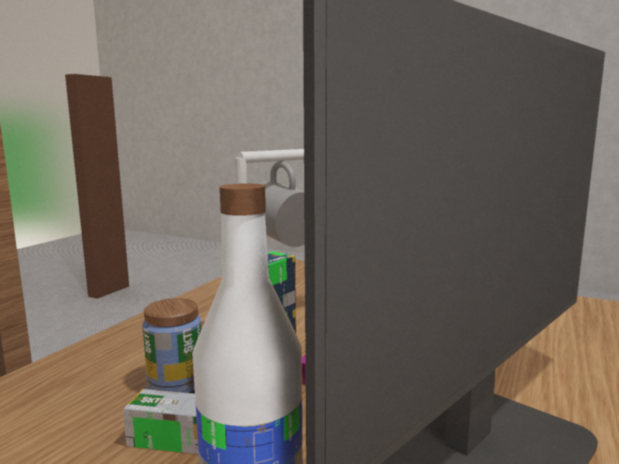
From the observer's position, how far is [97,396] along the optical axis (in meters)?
0.648

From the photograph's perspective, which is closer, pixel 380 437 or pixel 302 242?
pixel 380 437

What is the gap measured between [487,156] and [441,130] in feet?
0.273

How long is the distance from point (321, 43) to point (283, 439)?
252mm

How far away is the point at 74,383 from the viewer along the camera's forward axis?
2.233 ft

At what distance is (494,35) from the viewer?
40.2 cm

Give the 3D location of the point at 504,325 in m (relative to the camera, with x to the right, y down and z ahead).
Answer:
(0.196, 0.095, 0.511)

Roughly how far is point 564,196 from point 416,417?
1.114 ft

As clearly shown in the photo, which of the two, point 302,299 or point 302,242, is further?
point 302,299

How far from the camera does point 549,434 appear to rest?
0.549 m

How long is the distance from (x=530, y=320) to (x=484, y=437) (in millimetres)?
136

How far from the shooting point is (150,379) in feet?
2.105

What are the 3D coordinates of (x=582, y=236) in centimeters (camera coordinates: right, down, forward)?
(35.8, 0.6, 66.7)

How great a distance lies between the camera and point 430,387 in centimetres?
41.1

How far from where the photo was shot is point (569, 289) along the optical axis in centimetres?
65.8

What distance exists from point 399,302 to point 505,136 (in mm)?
194

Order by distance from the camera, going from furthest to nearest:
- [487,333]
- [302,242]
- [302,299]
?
[302,299], [302,242], [487,333]

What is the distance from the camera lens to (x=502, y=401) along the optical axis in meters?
0.613

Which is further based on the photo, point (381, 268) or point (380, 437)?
point (380, 437)

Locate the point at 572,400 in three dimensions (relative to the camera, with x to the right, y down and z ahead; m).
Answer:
(0.328, 0.210, 0.634)

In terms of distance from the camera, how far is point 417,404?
398 mm

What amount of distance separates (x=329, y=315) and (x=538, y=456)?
1.161 feet

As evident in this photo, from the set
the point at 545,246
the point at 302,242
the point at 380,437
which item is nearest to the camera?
the point at 380,437
